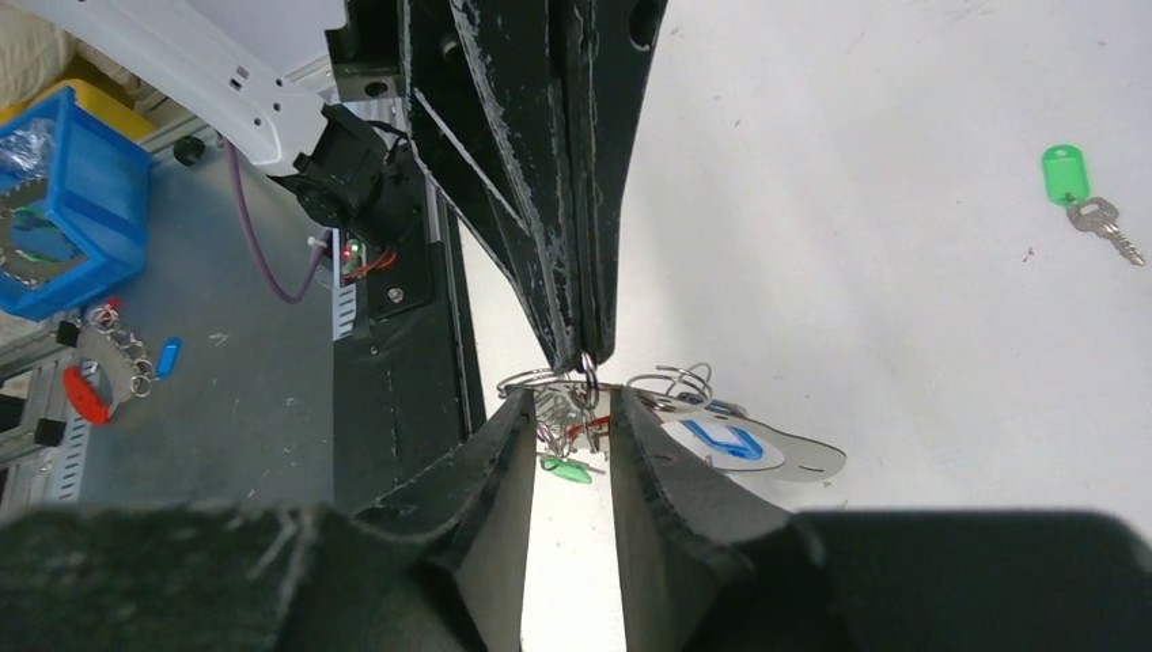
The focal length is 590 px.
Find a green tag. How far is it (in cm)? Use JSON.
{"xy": [1061, 162], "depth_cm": 39.9}
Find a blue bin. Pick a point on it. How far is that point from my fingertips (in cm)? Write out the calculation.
Where the fingertips would meet: pixel (572, 401), depth ≈ 14.9 cm
Blue bin: pixel (94, 207), depth ≈ 68.0 cm
Forward = object depth − fingertip depth = 68.0 − 14.9 = 53.1 cm
Right of the fingertips ≈ -56.4 cm
Down from the fingertips ≈ -16.3 cm
Total distance = √(forward² + right² + down²) = √(53.1² + (-56.4)² + (-16.3)²) = 79.2 cm
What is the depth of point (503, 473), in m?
0.092
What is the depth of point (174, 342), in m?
0.651
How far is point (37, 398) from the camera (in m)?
0.702
